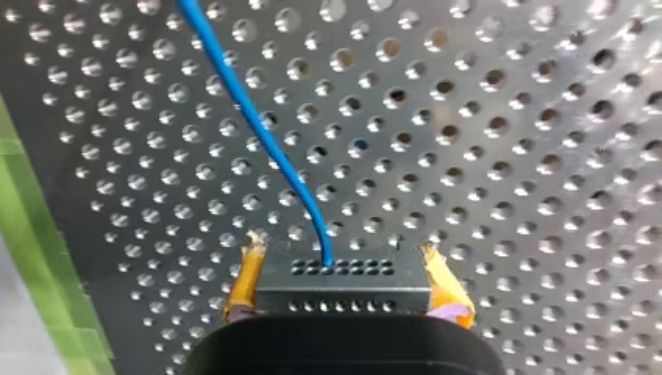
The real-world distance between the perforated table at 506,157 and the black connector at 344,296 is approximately thirteen centimetres.
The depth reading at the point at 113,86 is twenty-three centimetres.
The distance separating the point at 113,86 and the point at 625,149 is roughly twenty-three centimetres.
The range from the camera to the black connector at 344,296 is eleven centimetres.
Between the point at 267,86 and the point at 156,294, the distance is fifteen centimetres.
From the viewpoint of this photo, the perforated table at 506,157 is twenty-one centimetres away.
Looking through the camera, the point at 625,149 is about twenty centimetres away.
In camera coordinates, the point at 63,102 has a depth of twenty-four centimetres.
